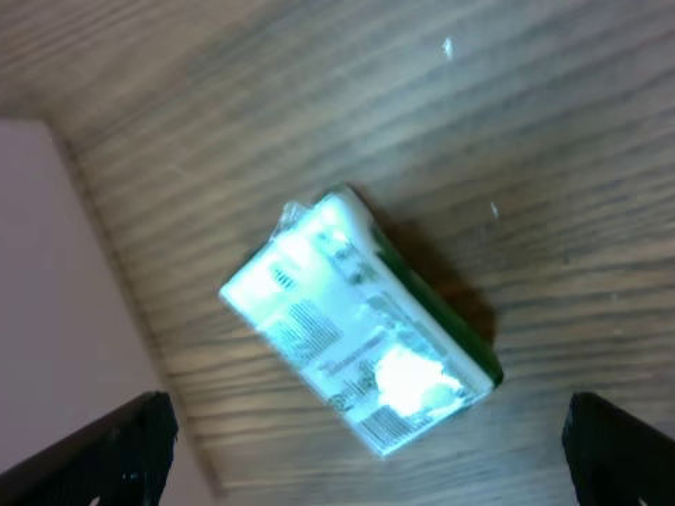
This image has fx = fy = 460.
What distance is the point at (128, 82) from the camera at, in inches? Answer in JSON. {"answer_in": 7.2}
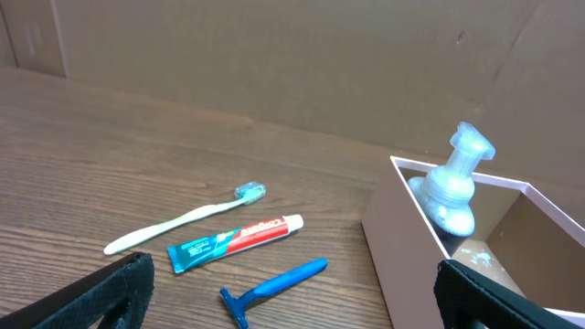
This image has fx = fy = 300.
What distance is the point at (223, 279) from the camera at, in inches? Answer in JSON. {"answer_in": 10.9}
